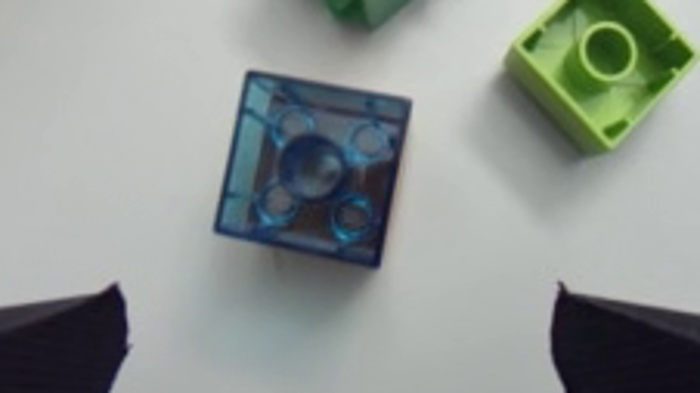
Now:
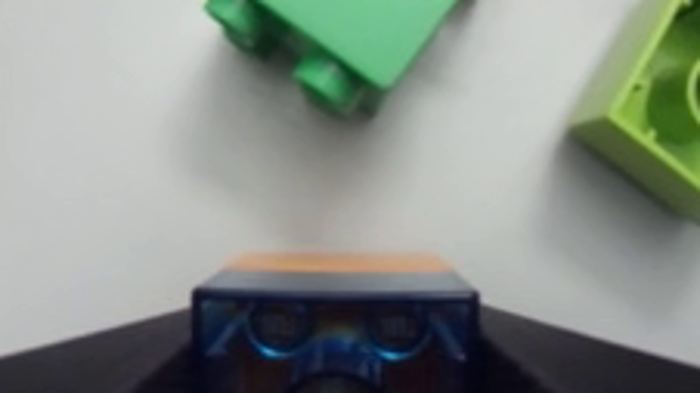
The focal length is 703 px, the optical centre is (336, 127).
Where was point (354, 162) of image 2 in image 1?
[353, 60]
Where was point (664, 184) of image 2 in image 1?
[561, 114]
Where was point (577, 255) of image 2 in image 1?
[497, 159]
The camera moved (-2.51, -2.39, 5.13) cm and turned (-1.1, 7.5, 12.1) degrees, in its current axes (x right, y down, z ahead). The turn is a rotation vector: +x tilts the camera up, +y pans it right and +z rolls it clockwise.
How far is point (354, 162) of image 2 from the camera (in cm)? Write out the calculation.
In image 1: (353, 60)
Lens distortion: small
Without the rotation = (353, 60) rotated by (1.1, -7.5, -12.1) degrees = (245, 54)
Disparity in x = 245 - 354 = -109 px
Pixels from centre = 245 - 336 = -91 px
Depth = (focal length * move right - pixels from centre * move ahead) / disparity = (703 * (-2.51) - (-91) * 5.13) / (-109) = (-1764.53 - (-466.83)) / (-109) = -1297.7 / (-109) = 11.9 cm
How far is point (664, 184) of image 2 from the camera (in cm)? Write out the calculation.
In image 1: (561, 114)
Lens distortion: too large to triangulate
Estimated depth ≈ 10.6 cm
